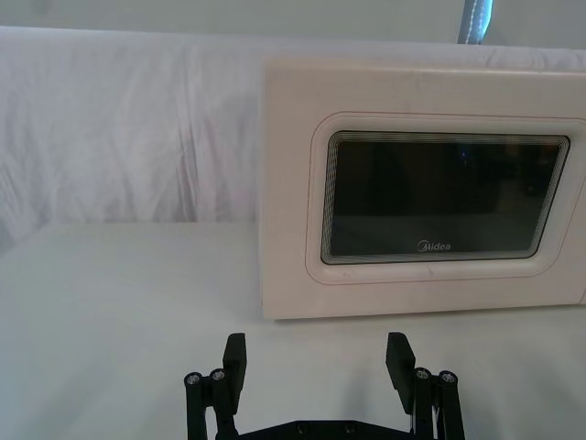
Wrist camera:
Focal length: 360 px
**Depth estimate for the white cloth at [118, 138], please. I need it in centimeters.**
approximately 62.3 cm

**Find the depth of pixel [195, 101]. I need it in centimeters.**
approximately 62.0 cm

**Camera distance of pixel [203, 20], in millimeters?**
approximately 804 mm

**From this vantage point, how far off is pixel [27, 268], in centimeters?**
approximately 46.6 cm

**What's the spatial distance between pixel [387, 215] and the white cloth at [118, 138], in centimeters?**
approximately 50.5 cm

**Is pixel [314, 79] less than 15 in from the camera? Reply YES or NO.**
YES

